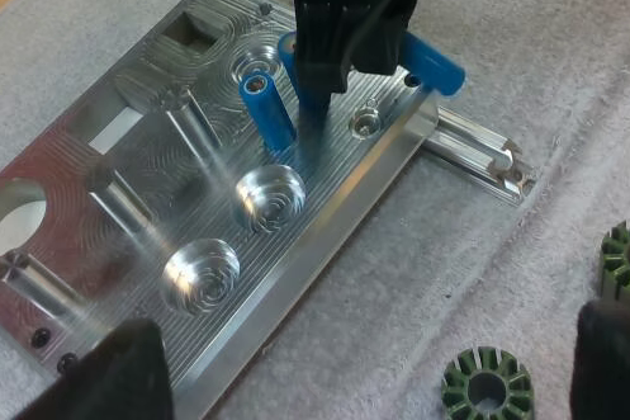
How far should the jaws open to grab the smooth blue cylinder located at column 259, row 90 (centimetres)? 2
distance from camera to the smooth blue cylinder located at column 259, row 90 (centimetres)? 38
